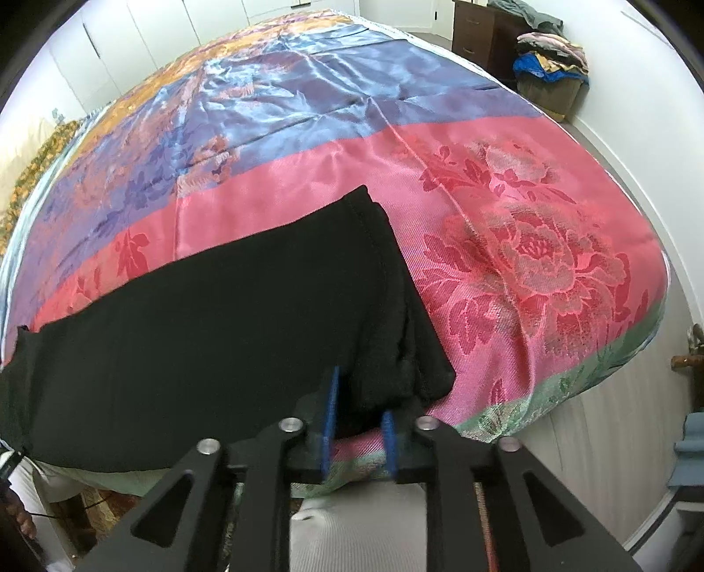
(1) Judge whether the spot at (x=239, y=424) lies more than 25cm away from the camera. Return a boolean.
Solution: False
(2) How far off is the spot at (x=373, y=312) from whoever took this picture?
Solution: 12.9cm
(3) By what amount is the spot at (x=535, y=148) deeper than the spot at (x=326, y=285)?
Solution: 5.5cm
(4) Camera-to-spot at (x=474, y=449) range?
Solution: 6.3cm
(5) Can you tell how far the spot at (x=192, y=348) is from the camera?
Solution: 13.7cm
